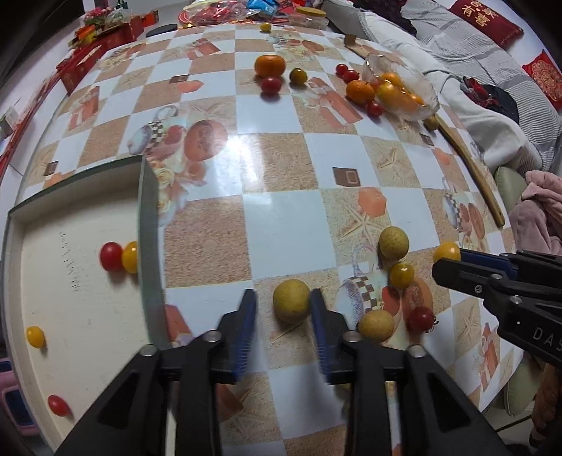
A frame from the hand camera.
Input: Which one is farther, camera-wise: the spot at pixel (x=455, y=273) or the spot at pixel (x=203, y=320)?
Output: The spot at pixel (x=203, y=320) is further.
Input: Hey, which is nearer the camera, the spot at pixel (x=250, y=133) or the spot at pixel (x=185, y=411)?
Output: The spot at pixel (x=185, y=411), by the look of it.
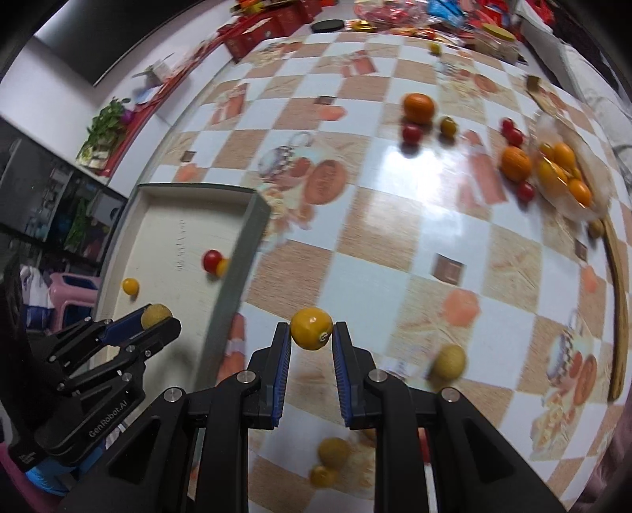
Input: Which one is farther, camera-wise: the spot at pixel (x=470, y=240) or the spot at pixel (x=339, y=161)?
Output: The spot at pixel (x=339, y=161) is further.
Input: Hey, which is nearer the camera, the spot at pixel (x=299, y=397) or the spot at pixel (x=249, y=390)?
Output: The spot at pixel (x=249, y=390), by the look of it.
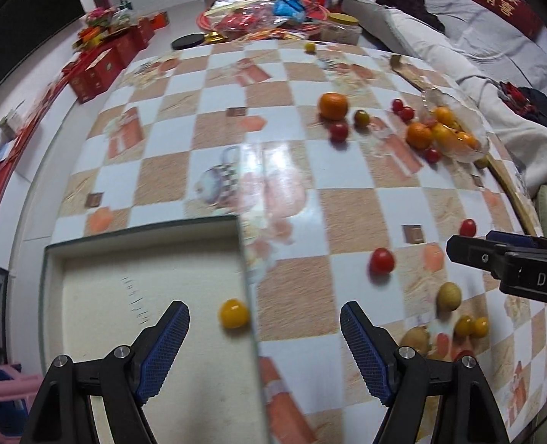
Input: Which one is farther, camera-wise: the spot at pixel (x=333, y=118) or the spot at pixel (x=328, y=291)?
Output: The spot at pixel (x=333, y=118) is further.
Input: Hey, which is nearer the camera, the spot at pixel (x=112, y=344) or the spot at pixel (x=301, y=116)?
Output: The spot at pixel (x=112, y=344), by the look of it.
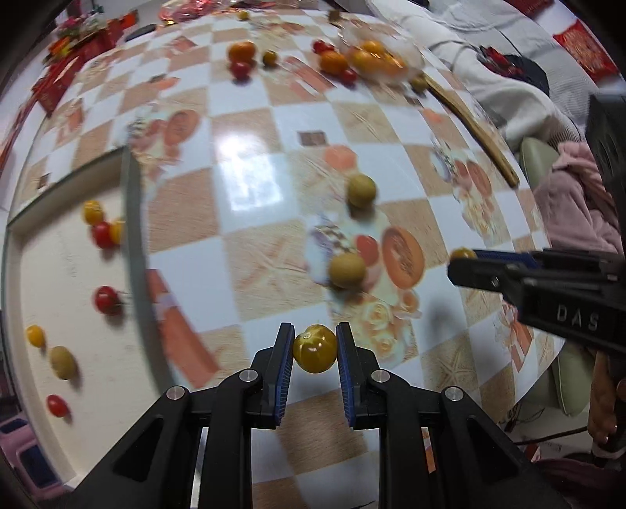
Input: Which one is farther, camera-wise: the spot at pixel (x=455, y=435) or the spot at pixel (x=265, y=251)?
Output: The spot at pixel (x=265, y=251) is further.
